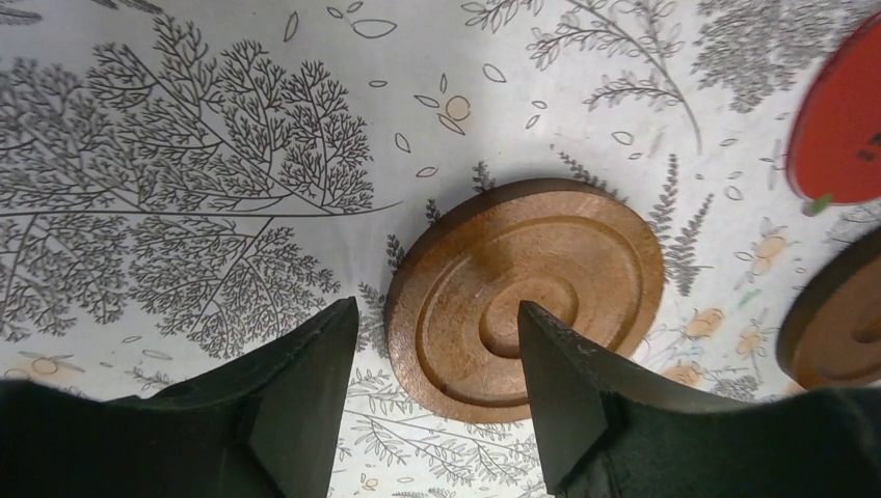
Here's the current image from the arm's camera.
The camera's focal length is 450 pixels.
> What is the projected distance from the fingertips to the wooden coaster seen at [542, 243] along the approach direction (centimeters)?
About 2.1 cm
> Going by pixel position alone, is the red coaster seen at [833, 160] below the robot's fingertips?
No
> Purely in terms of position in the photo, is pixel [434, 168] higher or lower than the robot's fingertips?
Higher
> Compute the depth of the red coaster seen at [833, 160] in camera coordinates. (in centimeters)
About 17.2 cm
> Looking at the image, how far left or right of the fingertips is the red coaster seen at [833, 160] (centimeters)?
Right by 15.4 cm
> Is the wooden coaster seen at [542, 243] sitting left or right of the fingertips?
Right
